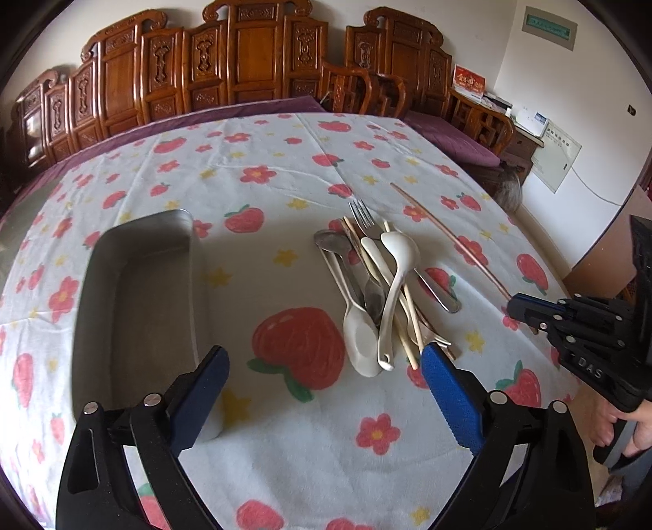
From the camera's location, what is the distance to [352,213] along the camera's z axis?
0.32 m

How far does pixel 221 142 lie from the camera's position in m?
0.42

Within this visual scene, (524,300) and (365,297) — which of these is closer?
(524,300)

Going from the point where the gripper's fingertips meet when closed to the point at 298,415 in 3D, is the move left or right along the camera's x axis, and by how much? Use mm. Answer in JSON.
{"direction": "left", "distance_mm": 21}

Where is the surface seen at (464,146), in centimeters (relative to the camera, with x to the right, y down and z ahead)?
(59.7, -56.3, 85.0)

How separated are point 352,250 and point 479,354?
0.596 ft

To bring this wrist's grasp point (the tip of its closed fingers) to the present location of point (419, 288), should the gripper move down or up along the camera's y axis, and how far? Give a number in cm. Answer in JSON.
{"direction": "up", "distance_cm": 2.3}

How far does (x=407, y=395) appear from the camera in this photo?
0.620ft

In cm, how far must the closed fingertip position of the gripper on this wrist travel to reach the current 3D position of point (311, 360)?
7.9

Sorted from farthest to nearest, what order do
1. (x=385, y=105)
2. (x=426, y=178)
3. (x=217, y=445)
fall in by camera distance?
1. (x=385, y=105)
2. (x=426, y=178)
3. (x=217, y=445)

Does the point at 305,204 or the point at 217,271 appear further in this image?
the point at 305,204

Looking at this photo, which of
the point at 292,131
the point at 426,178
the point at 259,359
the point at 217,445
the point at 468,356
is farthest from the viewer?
the point at 292,131

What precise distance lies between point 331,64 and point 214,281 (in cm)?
111.8

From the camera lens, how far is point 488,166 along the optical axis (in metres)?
0.90

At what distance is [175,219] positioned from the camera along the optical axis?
0.711ft

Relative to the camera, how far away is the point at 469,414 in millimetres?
66

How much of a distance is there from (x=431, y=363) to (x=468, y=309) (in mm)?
186

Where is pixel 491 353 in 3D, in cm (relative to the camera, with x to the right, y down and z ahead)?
(17.8, 8.2, 21.8)

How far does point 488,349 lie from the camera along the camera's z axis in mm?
221

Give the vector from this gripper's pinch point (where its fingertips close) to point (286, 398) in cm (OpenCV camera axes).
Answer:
(-3.0, 6.0, 4.8)

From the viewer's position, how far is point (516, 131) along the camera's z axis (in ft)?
3.13

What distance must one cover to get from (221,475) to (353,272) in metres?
0.23

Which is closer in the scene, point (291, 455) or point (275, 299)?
point (291, 455)

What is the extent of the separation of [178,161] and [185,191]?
0.12m

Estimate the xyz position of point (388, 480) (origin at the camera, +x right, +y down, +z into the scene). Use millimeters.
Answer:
(49, 158, 144)

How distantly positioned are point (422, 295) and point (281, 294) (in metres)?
0.15

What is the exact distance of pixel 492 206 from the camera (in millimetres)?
402
